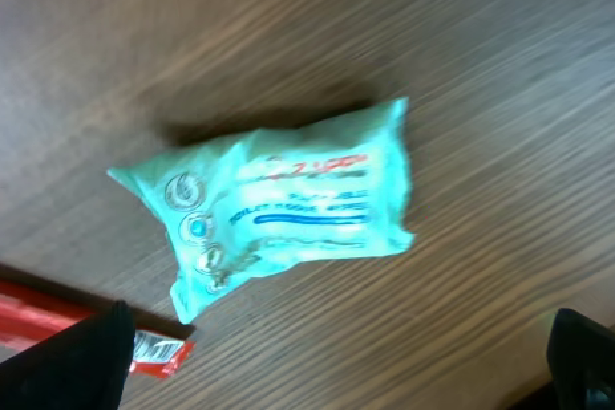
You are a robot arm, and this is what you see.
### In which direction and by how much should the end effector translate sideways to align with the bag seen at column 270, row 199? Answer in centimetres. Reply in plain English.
3.1 cm to the left or so.

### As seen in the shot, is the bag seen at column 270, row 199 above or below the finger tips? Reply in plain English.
In the shot, the bag seen at column 270, row 199 is above the finger tips.

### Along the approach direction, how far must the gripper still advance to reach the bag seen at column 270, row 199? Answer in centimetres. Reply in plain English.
About 8.9 cm.

